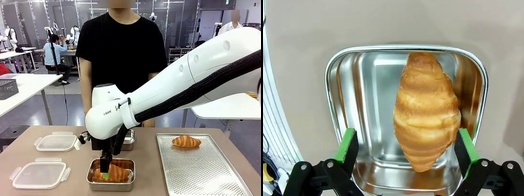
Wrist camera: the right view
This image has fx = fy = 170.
the bread near x=425, y=109 grasp width - 6.4 cm
camera range to the bread near x=425, y=109 - 14.9 cm
